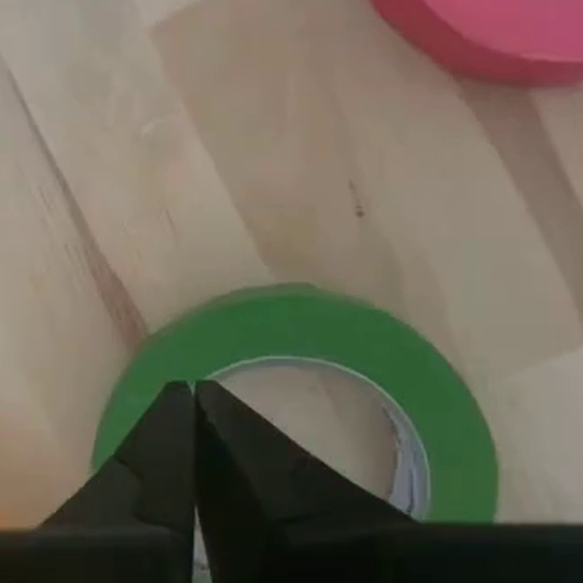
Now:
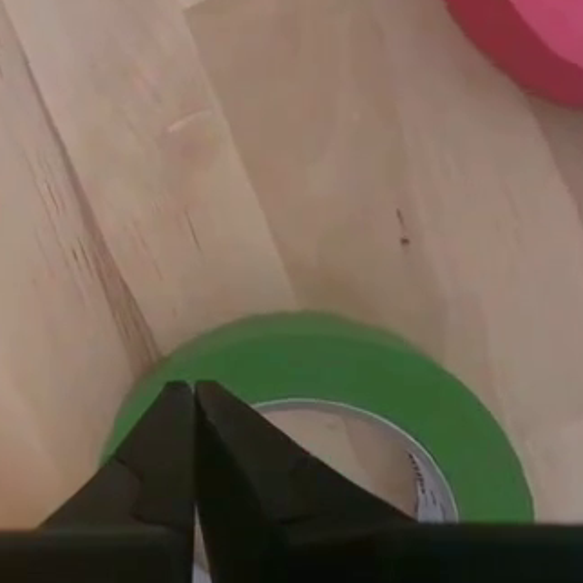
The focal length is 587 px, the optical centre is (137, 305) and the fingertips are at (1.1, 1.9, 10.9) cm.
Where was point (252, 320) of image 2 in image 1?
[231, 296]
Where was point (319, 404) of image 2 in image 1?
[297, 361]
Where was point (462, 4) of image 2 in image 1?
[385, 4]
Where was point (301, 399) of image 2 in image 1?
[279, 356]
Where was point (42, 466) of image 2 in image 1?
[50, 448]
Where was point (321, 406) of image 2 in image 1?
[299, 363]
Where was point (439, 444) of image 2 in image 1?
[410, 399]
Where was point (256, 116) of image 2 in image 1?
[217, 114]
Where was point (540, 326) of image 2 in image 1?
[489, 282]
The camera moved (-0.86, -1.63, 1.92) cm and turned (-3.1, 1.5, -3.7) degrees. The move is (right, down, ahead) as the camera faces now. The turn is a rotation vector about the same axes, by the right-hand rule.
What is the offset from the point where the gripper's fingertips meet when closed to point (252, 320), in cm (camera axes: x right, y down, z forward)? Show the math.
In image 1: (231, 296)
Lens distortion: small
Without the rotation = (231, 296) rotated by (3.1, -1.5, 3.7) degrees = (217, 270)
Disparity in y = 270 - 320 = -50 px
Pixels from centre = 270 - 305 = -35 px
Depth = (focal length * move down - pixels from centre * move ahead) / disparity = (587 * (-1.63) - (-35) * 1.92) / (-50) = (-956.81 - (-67.2)) / (-50) = -889.61 / (-50) = 17.8 cm
Right of the camera = (x - centre x) * depth / focal length = (252 - 137) * 17.8 / 587 = 3.5 cm
Down from the camera = (y - centre y) * depth / focal length = (320 - 305) * 17.8 / 587 = 0.5 cm
Offset = (right, down, depth) - fingertips = (3.5, 0.5, 17.8) - (1.1, 1.9, 10.9) = (2.4, -1.4, 6.9) cm
Between the fingers? no
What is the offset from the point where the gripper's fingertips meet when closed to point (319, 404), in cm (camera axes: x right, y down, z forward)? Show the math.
In image 1: (297, 361)
Lens distortion: small
Without the rotation = (297, 361) rotated by (3.1, -1.5, 3.7) degrees = (277, 338)
Disparity in y = 338 - 404 = -66 px
Pixels from centre = 338 - 305 = 33 px
Depth = (focal length * move down - pixels from centre * move ahead) / disparity = (587 * (-1.63) - 33 * 1.92) / (-66) = (-956.81 - 63.36) / (-66) = -1020.17 / (-66) = 15.5 cm
Right of the camera = (x - centre x) * depth / focal length = (319 - 137) * 15.5 / 587 = 4.8 cm
Down from the camera = (y - centre y) * depth / focal length = (404 - 305) * 15.5 / 587 = 2.6 cm
Offset = (right, down, depth) - fingertips = (4.8, 2.6, 15.5) - (1.1, 1.9, 10.9) = (3.7, 0.7, 4.6) cm
Between the fingers? no
